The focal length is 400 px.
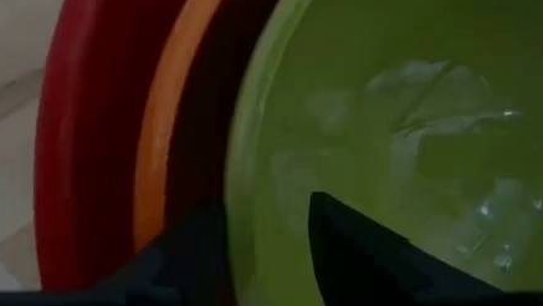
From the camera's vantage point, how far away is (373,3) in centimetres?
14.4

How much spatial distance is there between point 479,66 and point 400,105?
4.0 centimetres

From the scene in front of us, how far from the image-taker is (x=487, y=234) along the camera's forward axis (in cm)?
17.9

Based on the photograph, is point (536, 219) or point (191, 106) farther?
point (536, 219)

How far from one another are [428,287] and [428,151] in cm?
11.7

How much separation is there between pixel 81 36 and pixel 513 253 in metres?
0.185

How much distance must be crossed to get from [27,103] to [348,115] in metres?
0.138

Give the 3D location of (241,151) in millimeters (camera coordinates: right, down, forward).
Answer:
(-8, 0, 98)

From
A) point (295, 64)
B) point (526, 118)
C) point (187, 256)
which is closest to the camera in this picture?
point (187, 256)

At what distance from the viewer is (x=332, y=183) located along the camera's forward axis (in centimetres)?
15.0

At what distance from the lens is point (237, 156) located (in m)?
0.098

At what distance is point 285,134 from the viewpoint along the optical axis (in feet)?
0.449

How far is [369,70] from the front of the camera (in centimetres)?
15.8

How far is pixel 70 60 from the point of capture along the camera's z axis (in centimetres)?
8.9

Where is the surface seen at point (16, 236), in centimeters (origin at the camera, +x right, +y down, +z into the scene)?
(-11.3, 3.7, 16.9)

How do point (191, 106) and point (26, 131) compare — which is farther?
point (26, 131)

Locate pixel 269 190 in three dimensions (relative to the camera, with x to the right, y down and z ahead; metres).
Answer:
(-0.001, 0.012, 0.132)

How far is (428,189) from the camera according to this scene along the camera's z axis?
0.172 m

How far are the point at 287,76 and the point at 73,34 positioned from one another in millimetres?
68

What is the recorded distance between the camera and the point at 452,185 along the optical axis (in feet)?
0.577

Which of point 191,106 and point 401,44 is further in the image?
point 401,44

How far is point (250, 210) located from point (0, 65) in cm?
14.0

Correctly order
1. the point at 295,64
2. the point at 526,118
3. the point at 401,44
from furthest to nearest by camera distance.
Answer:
the point at 526,118, the point at 401,44, the point at 295,64
